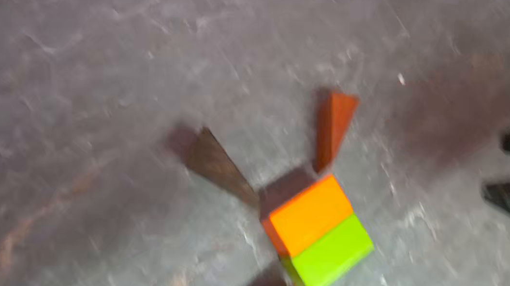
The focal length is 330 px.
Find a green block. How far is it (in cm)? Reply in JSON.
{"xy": [323, 263], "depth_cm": 23.0}
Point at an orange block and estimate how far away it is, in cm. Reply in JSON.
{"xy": [319, 207], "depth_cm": 23.9}
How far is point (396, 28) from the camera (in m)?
0.335
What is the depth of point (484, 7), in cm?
37.2
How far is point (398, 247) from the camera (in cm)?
27.8
